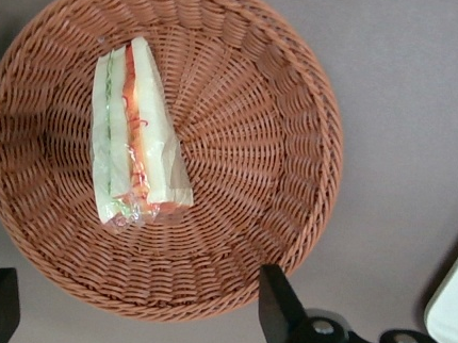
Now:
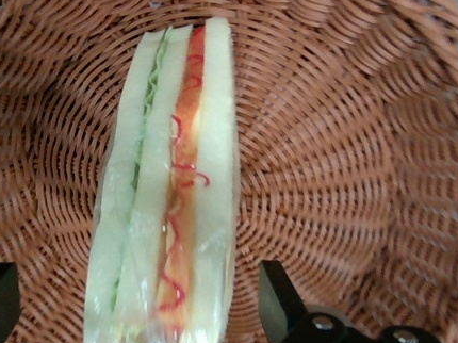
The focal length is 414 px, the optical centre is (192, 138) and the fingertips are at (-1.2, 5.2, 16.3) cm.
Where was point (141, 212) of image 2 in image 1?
[115, 146]
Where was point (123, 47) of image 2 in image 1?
[88, 70]
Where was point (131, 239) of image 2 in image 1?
[112, 159]
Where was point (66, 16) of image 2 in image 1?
[50, 59]
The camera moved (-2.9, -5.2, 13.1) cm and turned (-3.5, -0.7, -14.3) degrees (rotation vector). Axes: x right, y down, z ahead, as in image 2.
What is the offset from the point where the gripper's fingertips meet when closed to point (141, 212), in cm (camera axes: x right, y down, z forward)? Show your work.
Same point in image 1: (115, 146)
Lens distortion: small
Without the rotation = (115, 146) rotated by (3.5, 0.7, 14.3) degrees = (124, 102)
Shift in y = 102 − 212 = -110 px
Pixels from centre = 102 − 138 = -36 px
Depth = (focal length × move down − pixels from centre × move ahead) ÷ shift = (414 × (-5.2) − (-36) × 13.1) ÷ (-110) = (-2152.8 − (-471.6)) ÷ (-110) = -1681.2 ÷ (-110) = 15.3 cm
Right of the camera = (x − centre x) × depth ÷ focal length = (141 − 192) × 15.3 ÷ 414 = -1.9 cm
Down from the camera = (y − centre y) × depth ÷ focal length = (212 − 138) × 15.3 ÷ 414 = 2.7 cm
Offset = (right, down, depth) − fingertips = (-1.9, 2.7, 15.3) − (-1.2, 5.2, 16.3) = (-0.7, -2.5, -1.0) cm
Between the fingers? no
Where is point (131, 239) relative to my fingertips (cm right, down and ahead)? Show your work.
Same point in image 1: (112, 159)
Lens distortion: small
Without the rotation = (112, 159) rotated by (3.5, 0.7, 14.3) degrees = (118, 114)
Shift in y = 114 − 239 = -125 px
Pixels from centre = 114 − 138 = -24 px
Depth = (focal length × move down − pixels from centre × move ahead) ÷ shift = (414 × (-5.2) − (-24) × 13.1) ÷ (-125) = (-2152.8 − (-314.4)) ÷ (-125) = -1838.4 ÷ (-125) = 14.7 cm
Right of the camera = (x − centre x) × depth ÷ focal length = (131 − 192) × 14.7 ÷ 414 = -2.2 cm
Down from the camera = (y − centre y) × depth ÷ focal length = (239 − 138) × 14.7 ÷ 414 = 3.6 cm
Offset = (right, down, depth) − fingertips = (-2.2, 3.6, 14.7) − (-1.2, 5.2, 16.3) = (-1.0, -1.6, -1.6) cm
Between the fingers? no
